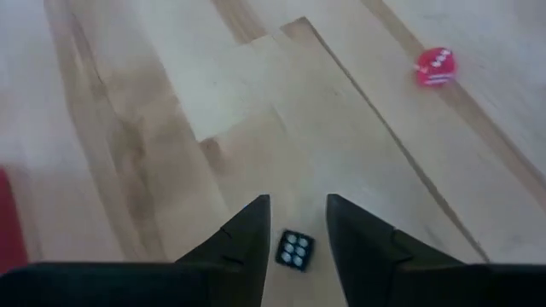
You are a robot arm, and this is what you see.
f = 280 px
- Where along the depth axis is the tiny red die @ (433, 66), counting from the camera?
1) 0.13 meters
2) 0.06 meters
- 1
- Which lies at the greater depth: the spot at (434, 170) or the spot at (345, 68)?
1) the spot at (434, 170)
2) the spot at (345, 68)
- 2
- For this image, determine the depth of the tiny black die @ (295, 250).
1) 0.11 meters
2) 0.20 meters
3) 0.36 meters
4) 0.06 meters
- 1
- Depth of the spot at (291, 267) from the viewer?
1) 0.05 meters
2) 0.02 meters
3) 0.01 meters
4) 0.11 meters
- 4
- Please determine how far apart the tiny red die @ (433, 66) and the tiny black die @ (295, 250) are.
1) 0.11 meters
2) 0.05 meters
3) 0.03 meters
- 1
